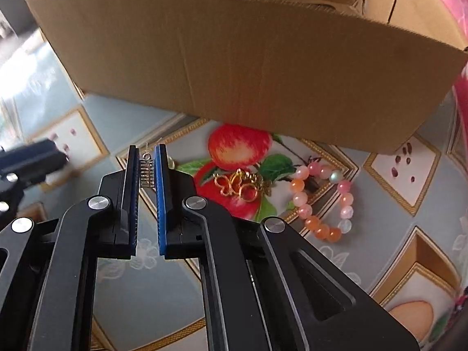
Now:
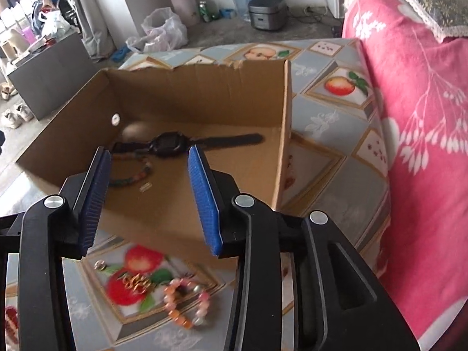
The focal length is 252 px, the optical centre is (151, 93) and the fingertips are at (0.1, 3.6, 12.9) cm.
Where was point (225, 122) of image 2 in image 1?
out of view
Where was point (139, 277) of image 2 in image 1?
[242, 173]
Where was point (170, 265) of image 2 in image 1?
[284, 148]
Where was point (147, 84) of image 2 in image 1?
out of view
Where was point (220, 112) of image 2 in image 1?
out of view
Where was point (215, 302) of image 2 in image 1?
[356, 194]
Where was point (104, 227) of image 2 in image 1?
[159, 100]
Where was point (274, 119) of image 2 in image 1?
out of view
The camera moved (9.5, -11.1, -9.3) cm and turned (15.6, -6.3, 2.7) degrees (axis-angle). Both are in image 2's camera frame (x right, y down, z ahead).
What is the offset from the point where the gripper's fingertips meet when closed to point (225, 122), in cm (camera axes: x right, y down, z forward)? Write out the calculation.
In image 1: out of view, so can't triangulate
Depth by eye: about 36.9 cm
Right of the camera: about 11.3 cm
Down from the camera: about 4.4 cm
From the fingertips = (right, down, depth) - fingertips = (11.3, 4.4, 36.9) - (0.1, 3.6, 12.9) = (11.2, 0.8, 24.0) cm
Would the fingertips close on that exact spot? no
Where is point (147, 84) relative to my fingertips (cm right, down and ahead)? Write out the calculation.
In image 1: out of view, so can't triangulate
Depth by eye: about 39.3 cm
Right of the camera = (x - centre x) * depth / focal length = (147 - 151) * 39.3 / 252 = -0.6 cm
Down from the camera = (y - centre y) * depth / focal length = (84 - 93) * 39.3 / 252 = -1.4 cm
From the fingertips = (right, down, depth) - fingertips = (-0.6, -1.4, 39.3) - (0.1, 3.6, 12.9) = (-0.7, -5.0, 26.4) cm
Would the fingertips close on that exact spot? no
